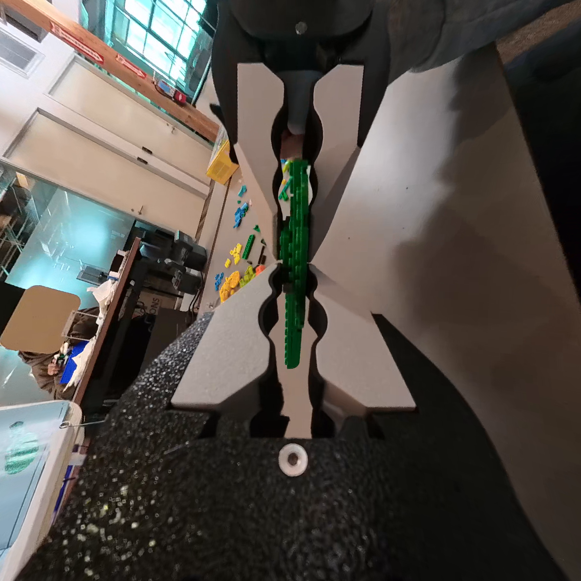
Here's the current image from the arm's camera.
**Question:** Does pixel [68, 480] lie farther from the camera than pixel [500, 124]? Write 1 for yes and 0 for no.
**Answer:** 1

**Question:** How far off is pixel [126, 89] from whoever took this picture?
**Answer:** It's roughly 163.5in from the lens.

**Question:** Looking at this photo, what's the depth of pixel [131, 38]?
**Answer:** I'd say 167.5in.

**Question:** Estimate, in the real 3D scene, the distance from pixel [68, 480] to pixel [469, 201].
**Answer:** It comes to 61.6in.

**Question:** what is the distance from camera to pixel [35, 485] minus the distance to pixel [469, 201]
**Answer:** I'd say 5.6in.

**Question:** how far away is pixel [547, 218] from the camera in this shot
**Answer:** Around 5.3in.

